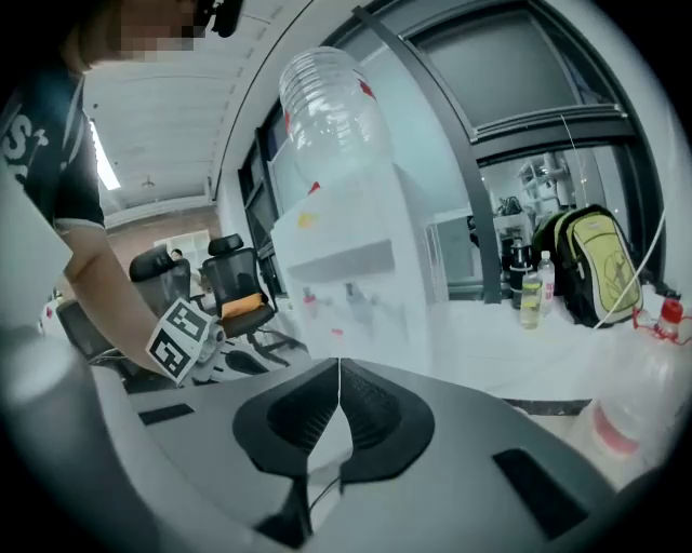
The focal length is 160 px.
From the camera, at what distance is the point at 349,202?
0.669ft

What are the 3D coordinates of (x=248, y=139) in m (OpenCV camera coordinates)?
(-1.274, -1.804, 1.576)

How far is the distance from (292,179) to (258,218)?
3.558 feet

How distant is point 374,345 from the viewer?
11.38 inches

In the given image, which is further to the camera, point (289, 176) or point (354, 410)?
point (289, 176)

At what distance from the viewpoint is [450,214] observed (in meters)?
0.682

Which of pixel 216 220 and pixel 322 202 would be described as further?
pixel 216 220

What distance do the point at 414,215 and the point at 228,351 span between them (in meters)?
0.333

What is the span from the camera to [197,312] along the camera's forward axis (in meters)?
0.193

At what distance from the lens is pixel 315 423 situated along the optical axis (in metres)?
0.072

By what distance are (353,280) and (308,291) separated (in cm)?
9.7

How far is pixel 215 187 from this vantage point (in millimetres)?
2337

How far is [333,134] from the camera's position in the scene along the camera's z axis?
10.40 inches

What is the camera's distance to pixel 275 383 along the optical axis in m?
0.068

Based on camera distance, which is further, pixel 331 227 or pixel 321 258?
pixel 321 258

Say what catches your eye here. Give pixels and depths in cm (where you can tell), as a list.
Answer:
- dispenser (346, 271): 26.9 cm
- backpack (595, 265)

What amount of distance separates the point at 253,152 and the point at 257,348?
255.1 cm

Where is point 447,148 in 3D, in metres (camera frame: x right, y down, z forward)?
(0.475, -0.602, 0.572)
